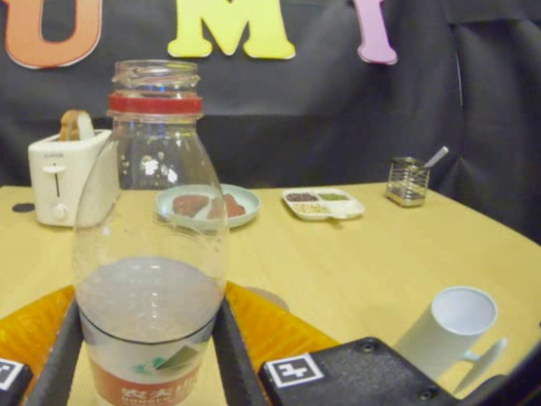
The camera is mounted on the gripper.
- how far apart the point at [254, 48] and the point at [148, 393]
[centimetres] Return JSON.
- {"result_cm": 84.2}
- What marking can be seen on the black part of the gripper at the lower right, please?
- A black-and-white square marker
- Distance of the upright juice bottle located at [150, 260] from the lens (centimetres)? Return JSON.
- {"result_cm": 9.3}
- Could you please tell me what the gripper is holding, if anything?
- The gripper is holding a clear, open bottle with some cloudy liquid inside.
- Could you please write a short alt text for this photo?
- A robot gripper works at a wooden table set with kitchen items, in front of a dark backdrop with colourful letters.
